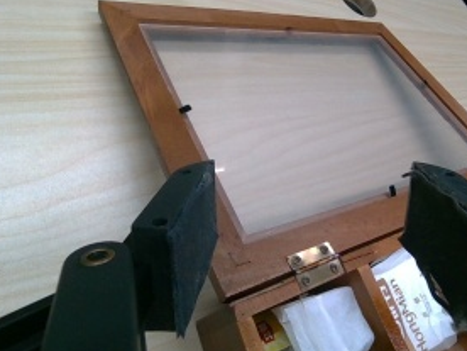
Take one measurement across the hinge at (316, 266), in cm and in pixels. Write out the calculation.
Actual span ≈ 1.6 cm
Edges: (308, 248), (323, 282)
Span in the image = √((323 − 308)² + (282 − 248)²) = 37 px
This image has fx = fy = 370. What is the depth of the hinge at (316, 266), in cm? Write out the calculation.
Depth = focal length × actual span / span in the image = 370 × 1.6 / 37 = 16.0 cm
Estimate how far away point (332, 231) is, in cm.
17.3
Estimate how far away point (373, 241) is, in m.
0.181
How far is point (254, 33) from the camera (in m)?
0.285
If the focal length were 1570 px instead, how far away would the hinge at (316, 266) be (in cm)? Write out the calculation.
Depth = focal length × actual span / span in the image = 1570 × 1.6 / 37 = 67.9 cm
